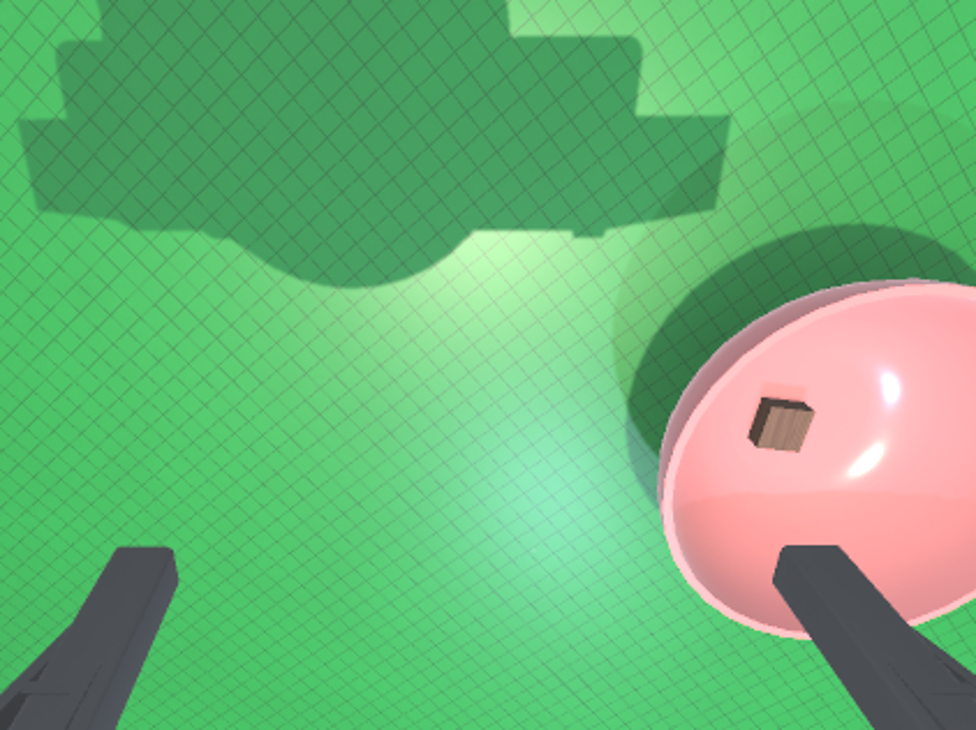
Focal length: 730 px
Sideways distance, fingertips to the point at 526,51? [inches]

My estimate is 1.1 inches to the right.

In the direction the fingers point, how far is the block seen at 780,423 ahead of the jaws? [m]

0.150 meters.

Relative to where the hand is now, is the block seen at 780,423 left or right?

It's right for the block seen at 780,423.

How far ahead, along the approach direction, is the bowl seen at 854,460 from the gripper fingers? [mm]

About 157 millimeters, forward only.

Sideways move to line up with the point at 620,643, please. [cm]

8.8 centimeters to the right.

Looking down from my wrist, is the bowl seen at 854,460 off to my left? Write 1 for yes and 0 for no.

0

